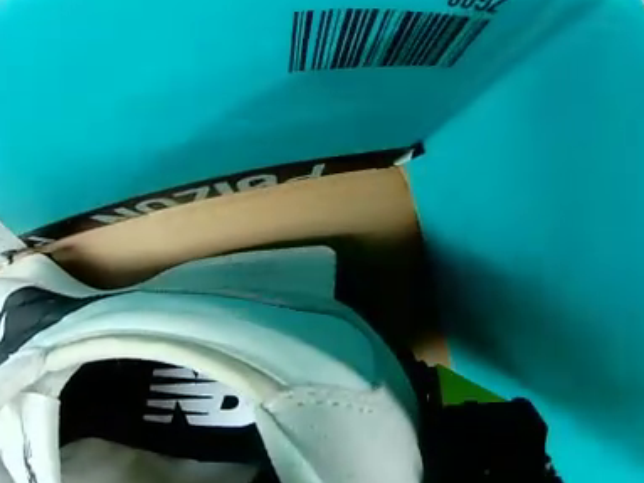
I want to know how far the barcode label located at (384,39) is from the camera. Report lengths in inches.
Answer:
It's roughly 2.6 in from the lens.
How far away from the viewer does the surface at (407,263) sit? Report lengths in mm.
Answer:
178 mm.
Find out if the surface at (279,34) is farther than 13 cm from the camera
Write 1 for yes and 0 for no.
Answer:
0
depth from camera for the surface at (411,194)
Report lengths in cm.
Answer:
That's 18.0 cm.
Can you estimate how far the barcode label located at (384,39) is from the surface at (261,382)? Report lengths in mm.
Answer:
About 76 mm.
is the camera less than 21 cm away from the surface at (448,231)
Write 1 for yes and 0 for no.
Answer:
1
